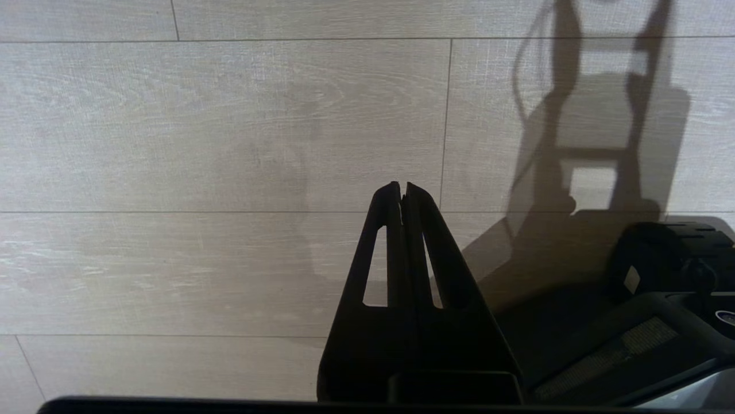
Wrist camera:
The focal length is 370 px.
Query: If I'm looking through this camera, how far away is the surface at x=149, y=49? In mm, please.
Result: That's 398mm.
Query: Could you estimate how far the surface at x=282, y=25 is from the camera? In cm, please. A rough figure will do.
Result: It's about 39cm away.
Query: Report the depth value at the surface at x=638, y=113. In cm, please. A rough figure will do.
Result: It's about 41cm away.
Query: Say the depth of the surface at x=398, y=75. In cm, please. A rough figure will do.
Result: It's 40cm away.
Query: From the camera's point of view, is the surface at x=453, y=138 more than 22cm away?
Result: Yep
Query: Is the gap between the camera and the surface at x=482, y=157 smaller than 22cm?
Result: Nope
